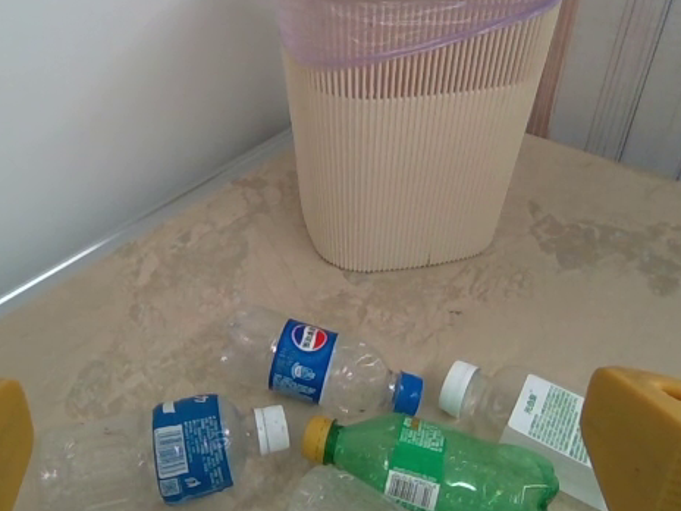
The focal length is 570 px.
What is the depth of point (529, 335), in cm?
50.4
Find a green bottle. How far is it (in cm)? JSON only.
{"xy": [468, 485], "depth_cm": 34.4}
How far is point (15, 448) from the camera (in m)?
0.09
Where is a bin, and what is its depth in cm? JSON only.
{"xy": [416, 49], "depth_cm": 42.9}
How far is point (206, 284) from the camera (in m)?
0.58
